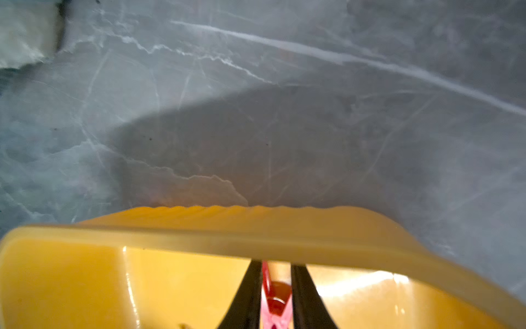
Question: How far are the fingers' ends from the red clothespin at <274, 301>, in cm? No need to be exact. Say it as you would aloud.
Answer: five centimetres

